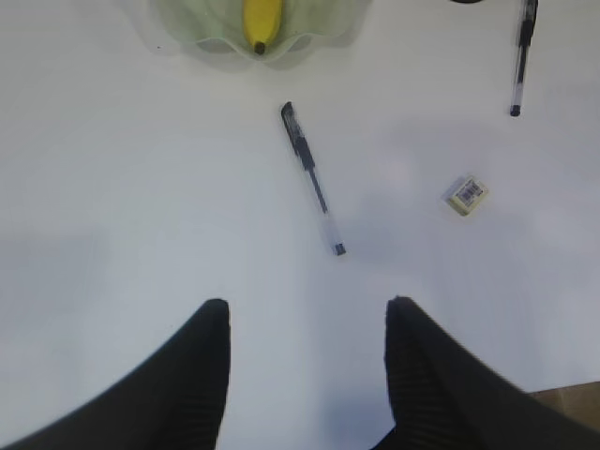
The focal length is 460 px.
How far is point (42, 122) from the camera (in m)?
0.41
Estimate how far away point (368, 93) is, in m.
0.45
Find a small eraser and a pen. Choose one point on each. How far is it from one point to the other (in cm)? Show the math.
Small eraser: at (472, 191), depth ≈ 42.2 cm
Pen: at (294, 131), depth ≈ 42.6 cm
Gap across the image ≈ 17.1 cm
Depth gap = 42.6 - 42.2 = 0.4 cm
Distance = √(gap across the image² + depth gap²) = √(17.1² + 0.4²) = 17.1 cm
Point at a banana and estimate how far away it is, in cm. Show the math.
Location: (261, 18)
Opposite edges: (244, 27), (278, 27)
Size in the image = 278 - 244 = 34 px
Physical size ≈ 3.1 cm
Distance from the camera = focal length × physical size / size in the image = 460 × 3.1 / 34 = 41.9 cm
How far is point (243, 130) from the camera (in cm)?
42.8
